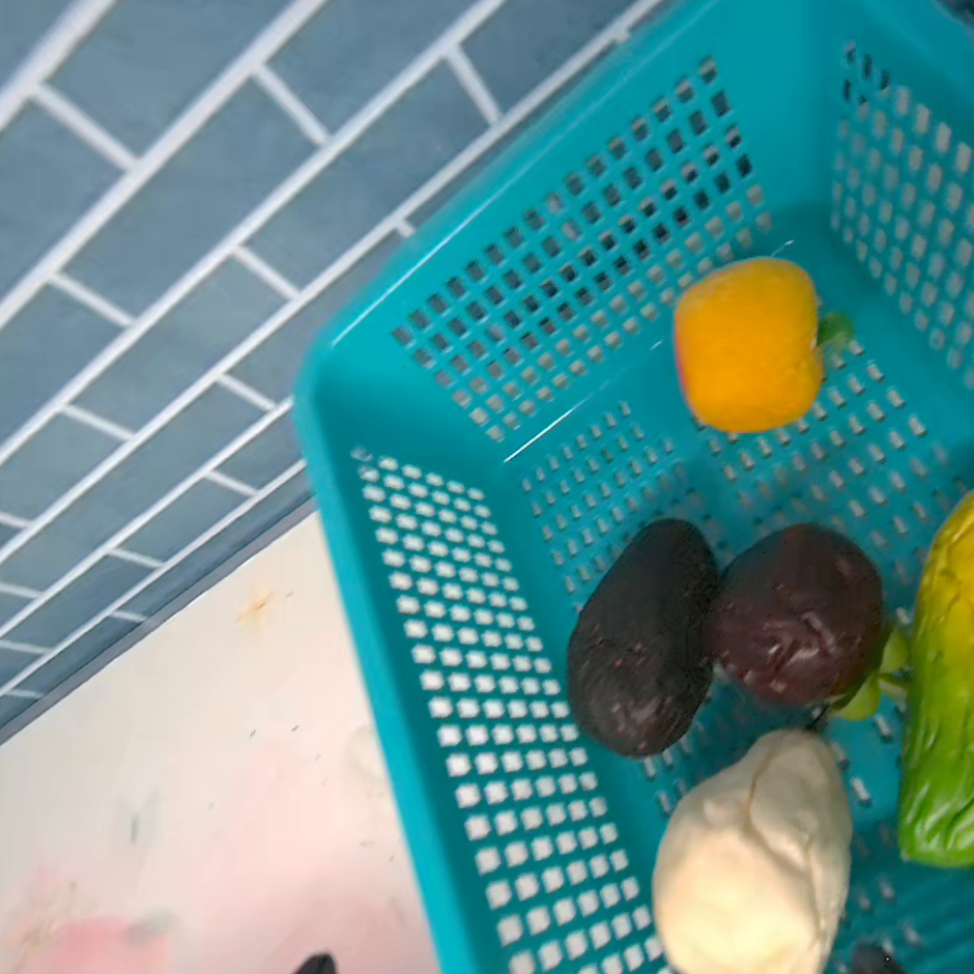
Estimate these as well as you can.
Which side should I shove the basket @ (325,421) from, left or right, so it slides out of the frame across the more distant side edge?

left

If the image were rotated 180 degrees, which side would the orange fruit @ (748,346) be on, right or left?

left

